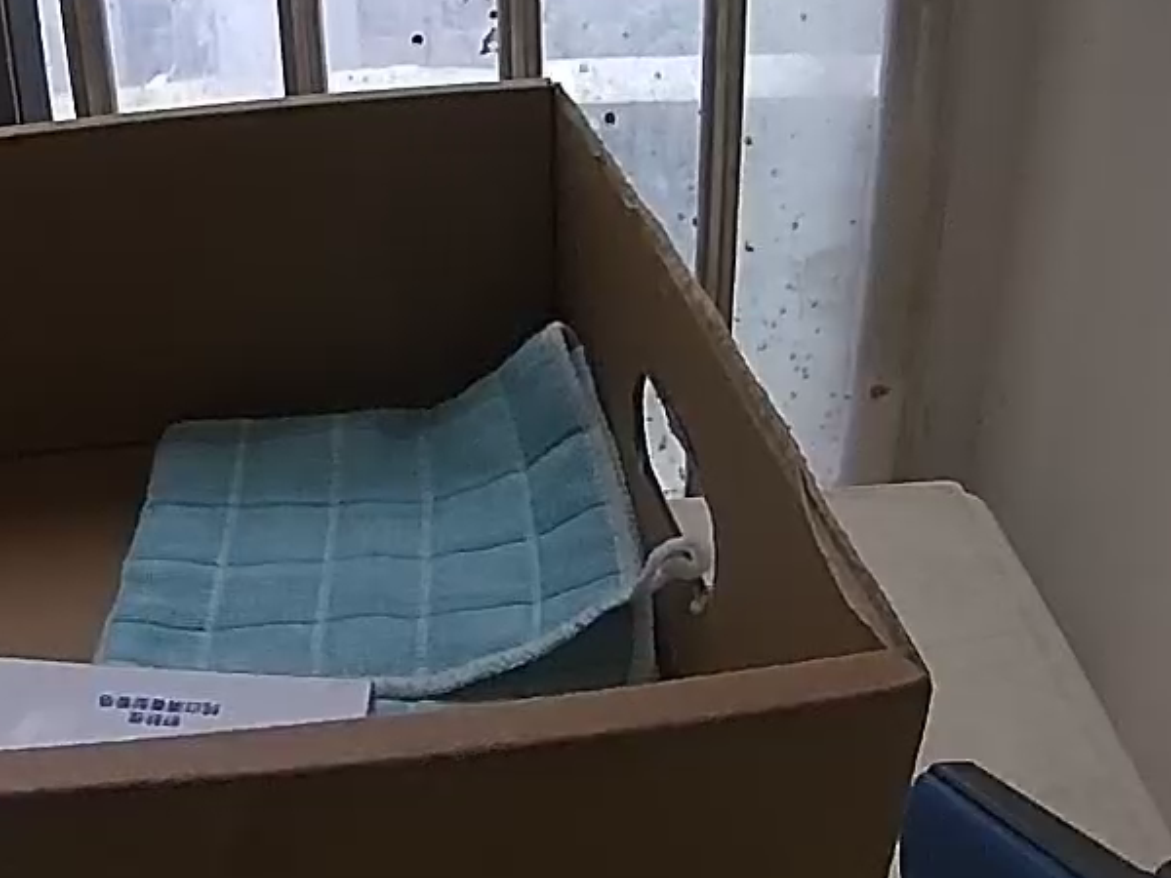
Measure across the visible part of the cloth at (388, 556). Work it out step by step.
True size: about 14.4 cm
Endpoints: (103, 634), (627, 492)
Size in the image = sqrt((627 - 103)^2 + (634 - 492)^2) = 543 px
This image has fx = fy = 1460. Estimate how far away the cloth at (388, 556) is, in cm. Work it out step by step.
Distance = focal length * true size / size in the image = 1460 * 14.4 / 543 = 38.7 cm
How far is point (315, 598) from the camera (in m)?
0.388
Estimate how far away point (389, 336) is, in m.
0.454
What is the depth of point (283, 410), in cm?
46.2
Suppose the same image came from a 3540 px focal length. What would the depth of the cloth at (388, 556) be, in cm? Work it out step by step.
Distance = focal length * true size / size in the image = 3540 * 14.4 / 543 = 93.9 cm
